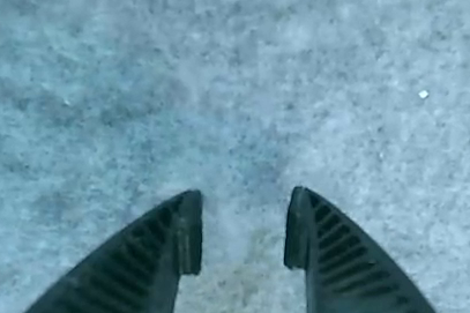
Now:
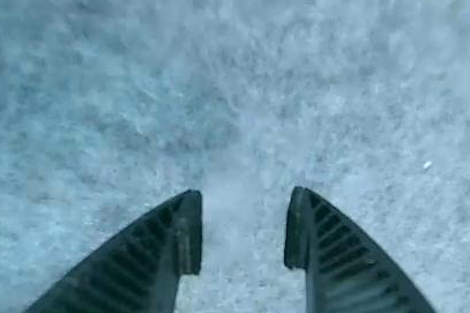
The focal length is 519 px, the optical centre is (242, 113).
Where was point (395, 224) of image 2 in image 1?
[390, 172]
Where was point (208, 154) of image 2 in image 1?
[154, 118]
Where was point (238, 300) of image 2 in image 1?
[221, 283]
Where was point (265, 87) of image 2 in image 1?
[208, 28]
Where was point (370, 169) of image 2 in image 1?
[350, 110]
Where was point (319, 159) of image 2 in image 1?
[290, 107]
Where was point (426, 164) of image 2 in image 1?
[416, 96]
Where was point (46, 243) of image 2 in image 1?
out of view
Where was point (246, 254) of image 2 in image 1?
[220, 230]
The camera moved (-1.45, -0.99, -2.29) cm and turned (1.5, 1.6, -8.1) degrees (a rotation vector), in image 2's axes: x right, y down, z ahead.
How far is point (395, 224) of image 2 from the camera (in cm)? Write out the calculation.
Match in image 1: (390, 172)
Lens distortion: small
Corrected for the turn = (390, 172) rotated by (-1.5, -1.6, 8.1) degrees = (364, 204)
Shift in x = 364 - 395 = -31 px
Pixels from centre = 364 - 242 = 122 px
Depth = (focal length × move right - pixels from centre × move ahead) / shift = (519 × (-1.45) - 122 × (-2.29)) / (-31) = (-752.55 - (-279.38)) / (-31) = -473.17 / (-31) = 15.3 cm
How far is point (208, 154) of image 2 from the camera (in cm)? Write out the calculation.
Match in image 1: (154, 118)
Lens distortion: small
Corrected for the turn = (154, 118) rotated by (-1.5, -1.6, 8.1) degrees = (138, 118)
Shift in x = 138 - 208 = -70 px
Pixels from centre = 138 - 242 = -104 px
Depth = (focal length × move right - pixels from centre × move ahead) / shift = (519 × (-1.45) - (-104) × (-2.29)) / (-70) = (-752.55 - 238.16) / (-70) = -990.71 / (-70) = 14.2 cm
